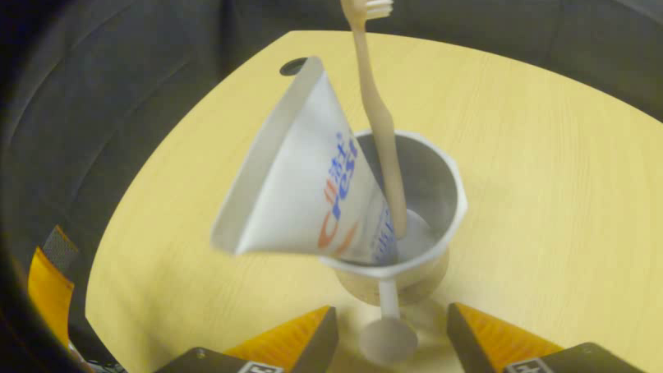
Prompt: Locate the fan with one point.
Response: I can't spot any fan.

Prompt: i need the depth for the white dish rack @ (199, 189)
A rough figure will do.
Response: I can't see the white dish rack here.

Prompt: At which pixel can you see the wooden desk, and how far away, in mm?
Response: (591, 215), 149 mm

